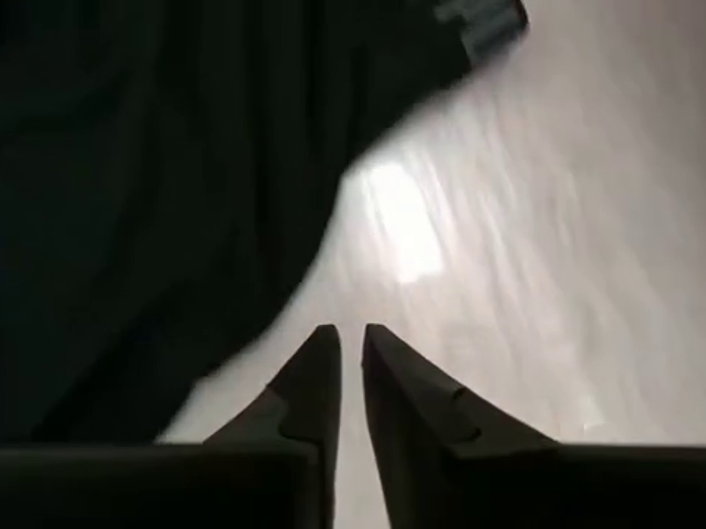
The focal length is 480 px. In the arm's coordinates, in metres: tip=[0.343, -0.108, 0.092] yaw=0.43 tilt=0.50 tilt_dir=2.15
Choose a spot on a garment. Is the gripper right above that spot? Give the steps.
Garment: pixel (103, 146)
Going straight down, the gripper lands at: (347, 341)
Gap right in the image ≈ -0.106 m
Gap up in the image ≈ 0.086 m
Image right, in the arm's axes = (cos(yaw), sin(yaw)) = (cos(0.43), sin(0.43)) = (0.909, 0.417)
Image up, in the arm's axes = (-sin(yaw), cos(yaw)) = (-0.417, 0.909)
Move = gap right × image right + gap up × image up = -0.106 × (0.909, 0.417) + 0.086 × (-0.417, 0.909) = (-0.132, 0.034) m
New position = tip + move = (0.343, -0.108) + (-0.132, 0.034) = (0.211, -0.074) m
Distance to move = √((-0.132)² + 0.034²) = 0.136 m
Lined up (within 0.02 m)? 0.136 ≥ 0.02, so no
